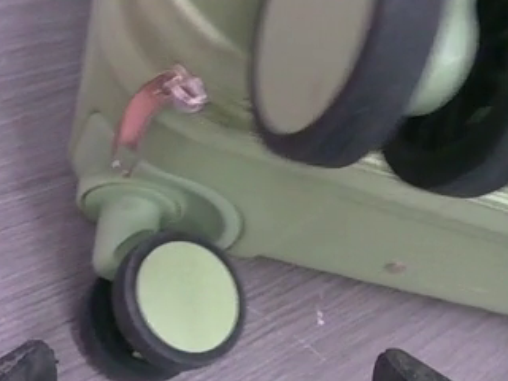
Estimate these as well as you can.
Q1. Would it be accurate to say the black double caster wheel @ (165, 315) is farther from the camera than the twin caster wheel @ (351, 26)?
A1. yes

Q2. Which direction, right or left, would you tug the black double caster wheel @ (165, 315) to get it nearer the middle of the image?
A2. right

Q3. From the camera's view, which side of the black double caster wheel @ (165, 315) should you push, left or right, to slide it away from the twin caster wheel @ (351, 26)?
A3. right

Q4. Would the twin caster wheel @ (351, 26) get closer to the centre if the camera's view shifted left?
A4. no

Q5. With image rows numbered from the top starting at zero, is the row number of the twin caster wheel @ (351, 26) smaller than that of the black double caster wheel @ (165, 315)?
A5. yes

